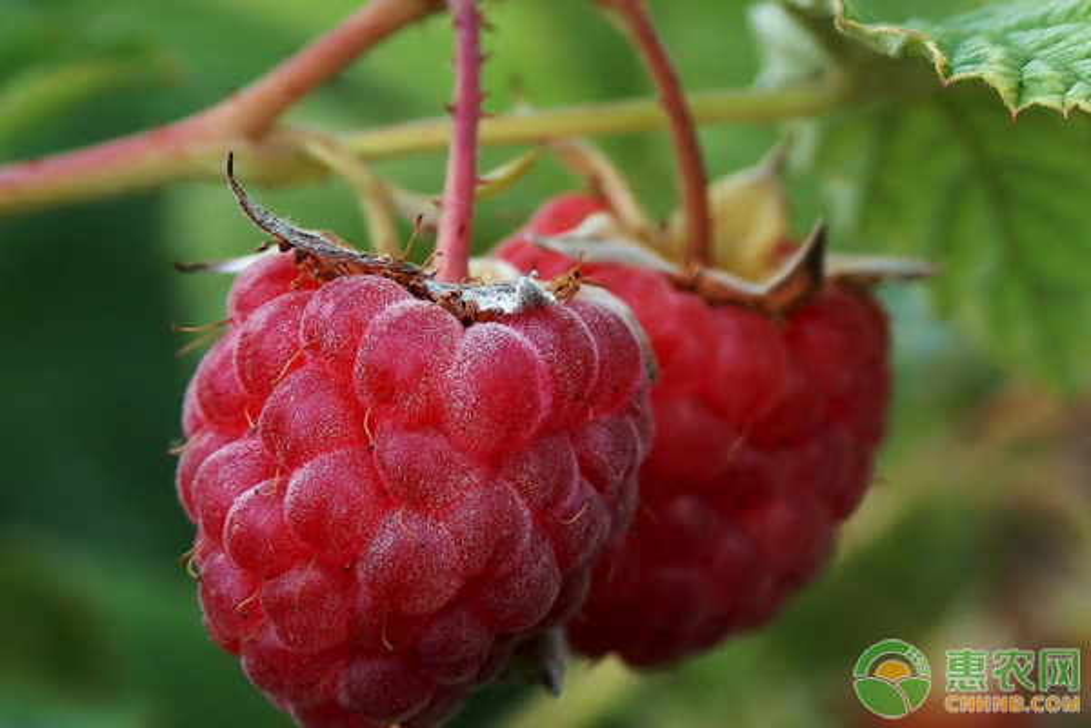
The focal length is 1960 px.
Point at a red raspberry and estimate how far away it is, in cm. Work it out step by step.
Position in the image: (400, 486)
Edges: (204, 614), (633, 337)
Span in the image = sqrt((633 - 204)^2 + (614 - 337)^2) = 511 px
Actual span: about 2.1 cm
Depth = focal length * actual span / span in the image = 1960 * 2.1 / 511 = 8.1 cm
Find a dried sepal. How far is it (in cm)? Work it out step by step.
Position in the image: (395, 268)
Edges: (242, 210), (555, 304)
Span in the image = sqrt((555 - 242)^2 + (304 - 210)^2) = 327 px
Actual span: about 1.3 cm
Depth = focal length * actual span / span in the image = 1960 * 1.3 / 327 = 7.8 cm
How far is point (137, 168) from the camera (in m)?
0.10
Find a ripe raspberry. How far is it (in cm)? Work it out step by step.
Position in the image: (730, 454)
Edges: (697, 650), (751, 312)
Span in the image = sqrt((751 - 697)^2 + (650 - 312)^2) = 342 px
Actual span: about 1.6 cm
Depth = focal length * actual span / span in the image = 1960 * 1.6 / 342 = 9.2 cm
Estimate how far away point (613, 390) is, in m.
0.08
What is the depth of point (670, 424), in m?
0.09
